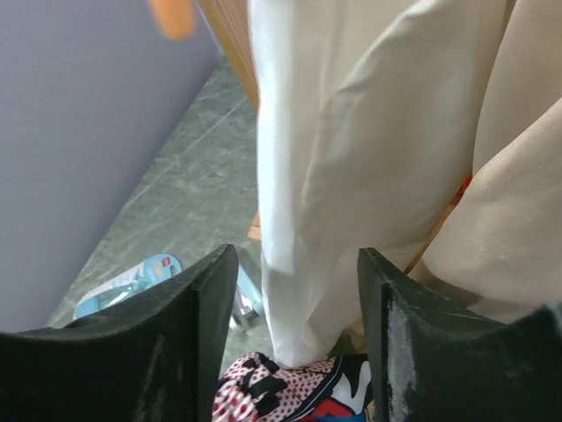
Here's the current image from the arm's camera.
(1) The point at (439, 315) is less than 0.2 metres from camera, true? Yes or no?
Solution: yes
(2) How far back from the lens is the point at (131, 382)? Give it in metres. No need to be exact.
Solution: about 0.07 metres
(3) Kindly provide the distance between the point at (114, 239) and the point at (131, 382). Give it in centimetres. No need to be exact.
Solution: about 58 centimetres
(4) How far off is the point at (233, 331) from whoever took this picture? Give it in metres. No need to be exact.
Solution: about 0.46 metres
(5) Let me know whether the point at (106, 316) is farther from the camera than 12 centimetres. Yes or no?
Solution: no
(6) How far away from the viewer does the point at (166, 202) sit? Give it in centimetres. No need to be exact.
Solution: about 61 centimetres
